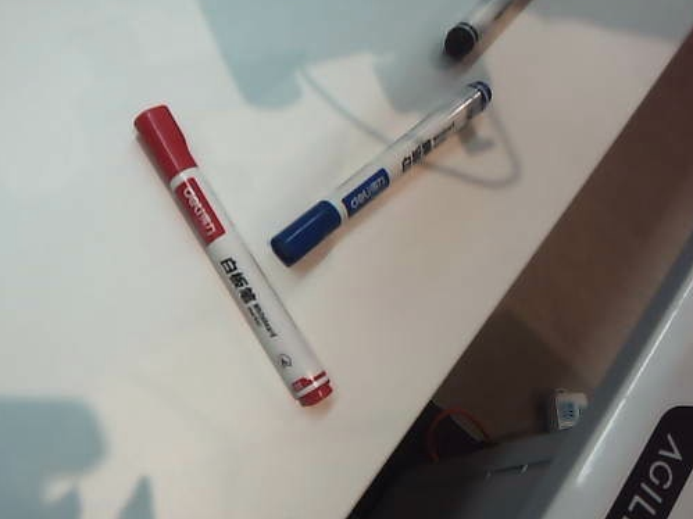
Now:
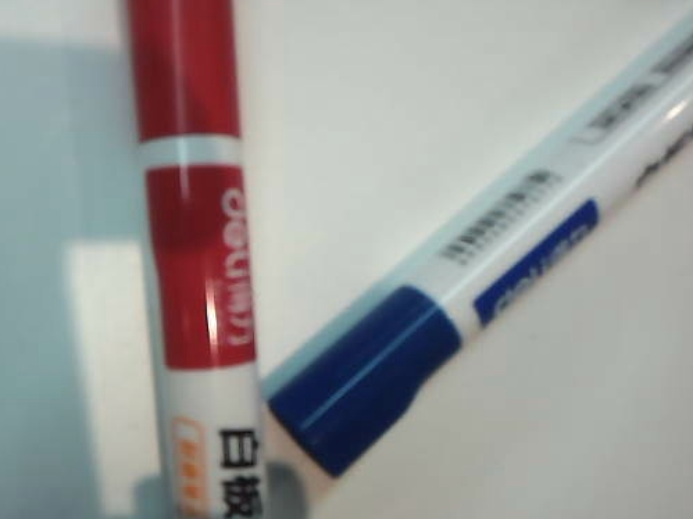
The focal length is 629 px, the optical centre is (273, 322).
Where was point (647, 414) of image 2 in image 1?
[435, 261]
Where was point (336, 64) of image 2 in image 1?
[291, 138]
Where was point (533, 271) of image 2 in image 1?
[364, 191]
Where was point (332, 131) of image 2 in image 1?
[292, 157]
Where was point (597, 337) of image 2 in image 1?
[406, 229]
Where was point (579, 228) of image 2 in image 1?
[380, 178]
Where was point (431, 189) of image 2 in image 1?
[329, 175]
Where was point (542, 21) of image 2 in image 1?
[362, 124]
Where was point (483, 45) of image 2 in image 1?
[342, 131]
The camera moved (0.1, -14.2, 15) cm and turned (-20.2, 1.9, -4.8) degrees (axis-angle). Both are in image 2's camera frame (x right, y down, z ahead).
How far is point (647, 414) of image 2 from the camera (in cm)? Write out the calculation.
In image 1: (435, 261)
Lens distortion: small
Corrected for the turn = (435, 261) rotated by (20.2, -1.9, 4.8) degrees = (443, 36)
Parallax in y = 36 - 414 = -378 px
Pixels from centre = 36 - 322 = -286 px
Depth = (focal length · move down - pixels from centre · move ahead) / parallax = (629 · (-14.2) - (-286) · 15) / (-378) = (-8931.8 - (-4290)) / (-378) = -4641.8 / (-378) = 12.3 cm
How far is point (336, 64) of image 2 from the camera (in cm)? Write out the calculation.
In image 1: (291, 138)
Lens distortion: small
Corrected for the turn = (291, 138) rotated by (20.2, -1.9, 4.8) degrees = (300, -141)
Parallax in y = -141 - 64 = -205 px
Pixels from centre = -141 - 322 = -463 px
Depth = (focal length · move down - pixels from centre · move ahead) / parallax = (629 · (-14.2) - (-463) · 15) / (-205) = (-8931.8 - (-6945)) / (-205) = -1986.8 / (-205) = 9.7 cm
